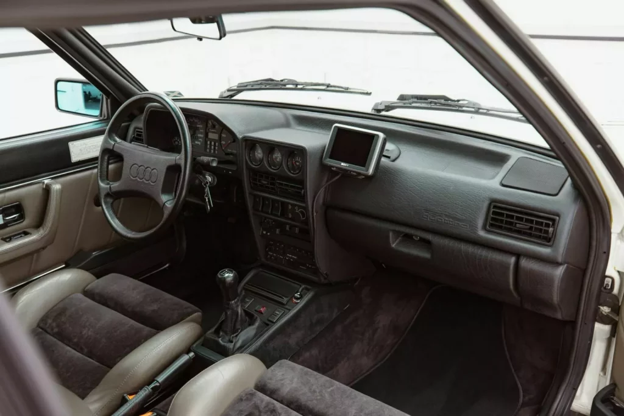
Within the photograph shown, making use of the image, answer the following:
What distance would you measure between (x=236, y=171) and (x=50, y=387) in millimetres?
2042

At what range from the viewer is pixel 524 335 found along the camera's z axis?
2186 millimetres

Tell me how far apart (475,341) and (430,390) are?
0.33 meters

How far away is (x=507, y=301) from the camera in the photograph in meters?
1.93

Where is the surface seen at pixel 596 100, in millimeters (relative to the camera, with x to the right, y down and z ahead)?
(1435, -540, 2537)

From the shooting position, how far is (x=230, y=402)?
1481 mm

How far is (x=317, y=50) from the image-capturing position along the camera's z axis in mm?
4543

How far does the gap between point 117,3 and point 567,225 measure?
155 cm

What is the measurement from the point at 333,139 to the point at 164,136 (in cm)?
95

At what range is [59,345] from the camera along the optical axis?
1.84 metres

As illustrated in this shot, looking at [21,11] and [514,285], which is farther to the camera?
[514,285]

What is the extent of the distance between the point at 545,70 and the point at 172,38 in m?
7.10

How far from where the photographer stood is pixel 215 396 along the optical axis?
144 centimetres

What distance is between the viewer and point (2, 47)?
5.93m

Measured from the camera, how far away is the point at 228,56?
279 inches

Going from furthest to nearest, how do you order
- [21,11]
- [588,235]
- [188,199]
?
[188,199], [588,235], [21,11]

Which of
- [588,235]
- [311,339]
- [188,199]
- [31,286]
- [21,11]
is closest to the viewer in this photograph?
[21,11]

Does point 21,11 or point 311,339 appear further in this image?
point 311,339

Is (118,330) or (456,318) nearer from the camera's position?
(118,330)

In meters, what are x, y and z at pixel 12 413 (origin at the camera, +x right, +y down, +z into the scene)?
(-0.22, 0.15, 0.37)

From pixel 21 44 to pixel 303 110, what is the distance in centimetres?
493

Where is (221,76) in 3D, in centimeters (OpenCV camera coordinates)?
(-120, -174, 666)

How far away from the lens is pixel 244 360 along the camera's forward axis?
1.61 metres
